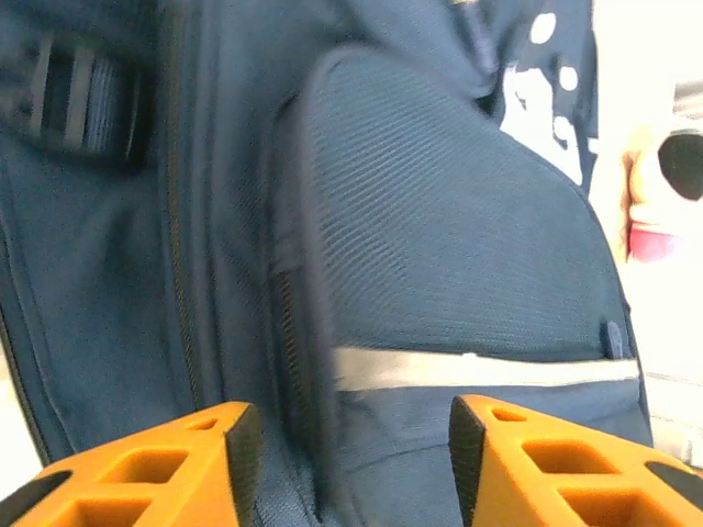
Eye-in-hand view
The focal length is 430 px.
How far is the bag at (189, 269) from the end effector fingertips in m? -> 0.056 m
to point at the zipper at (177, 27) how must the gripper move in left right and up down
(Unit: m) -> left by 0.047 m / up by 0.078 m
How far does the hand need to go straight ahead to be even with the zipper at (177, 27) in m? -> 0.062 m
